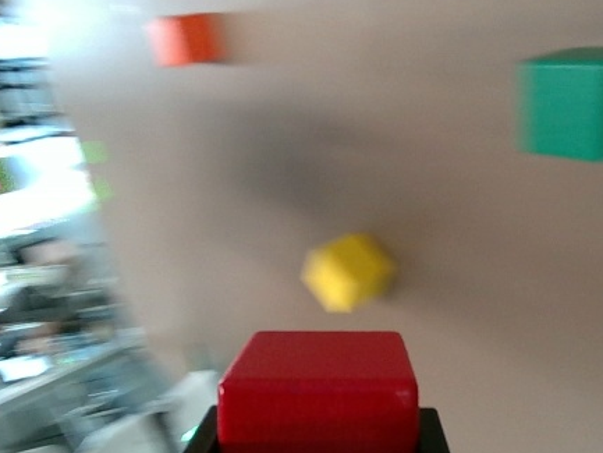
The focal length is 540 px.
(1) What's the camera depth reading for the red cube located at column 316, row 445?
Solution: 0.133 meters.
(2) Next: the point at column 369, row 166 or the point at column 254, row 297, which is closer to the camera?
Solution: The point at column 369, row 166.
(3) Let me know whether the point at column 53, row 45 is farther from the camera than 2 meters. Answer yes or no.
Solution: No.
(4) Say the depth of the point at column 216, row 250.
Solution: 0.852 meters.
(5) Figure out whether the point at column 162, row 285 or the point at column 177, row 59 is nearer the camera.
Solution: The point at column 177, row 59.
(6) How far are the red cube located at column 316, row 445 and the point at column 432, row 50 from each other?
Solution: 0.313 meters.
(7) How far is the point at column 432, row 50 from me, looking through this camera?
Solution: 0.374 meters.
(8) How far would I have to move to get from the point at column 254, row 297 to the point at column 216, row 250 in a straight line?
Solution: 0.106 meters.
